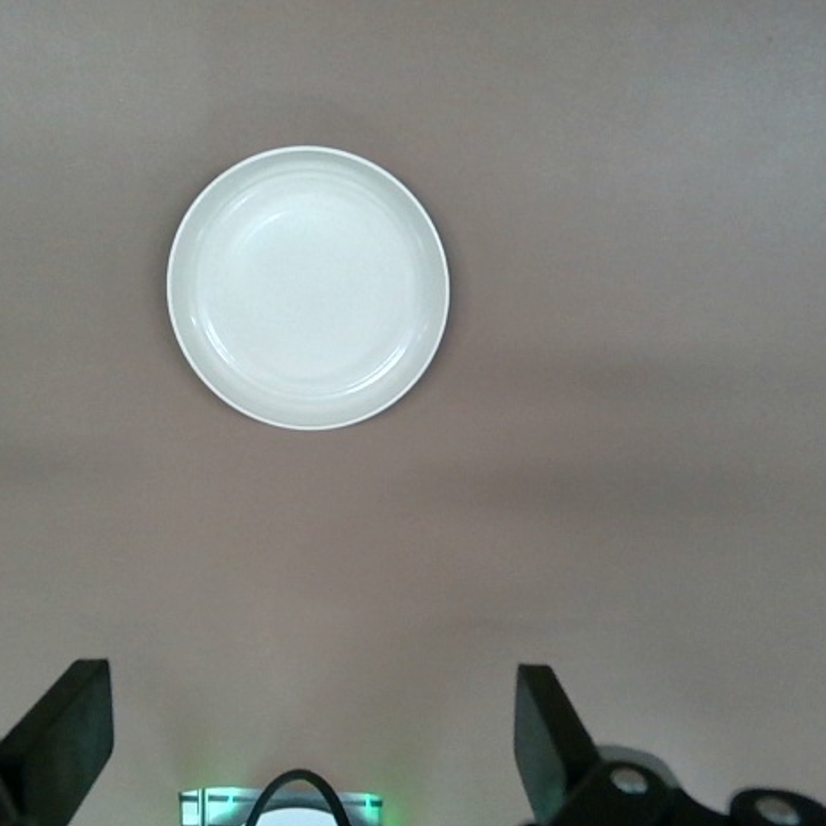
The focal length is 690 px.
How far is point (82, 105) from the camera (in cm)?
46.0
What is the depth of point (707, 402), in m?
0.54
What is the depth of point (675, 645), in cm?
61.7
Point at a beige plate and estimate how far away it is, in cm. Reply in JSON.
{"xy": [308, 288], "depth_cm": 50.0}
